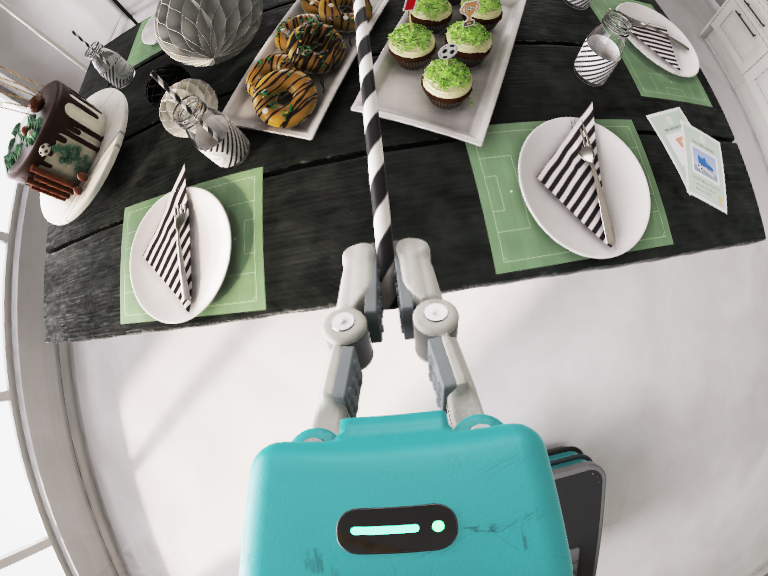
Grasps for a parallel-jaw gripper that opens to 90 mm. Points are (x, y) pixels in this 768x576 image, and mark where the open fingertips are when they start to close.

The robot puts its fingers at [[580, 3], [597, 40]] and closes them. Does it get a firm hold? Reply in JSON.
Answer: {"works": false, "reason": "slips"}

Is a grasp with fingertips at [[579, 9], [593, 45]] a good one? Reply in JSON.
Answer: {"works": false, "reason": "misses"}

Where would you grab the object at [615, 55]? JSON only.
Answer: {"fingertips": [[591, 22], [630, 47]]}

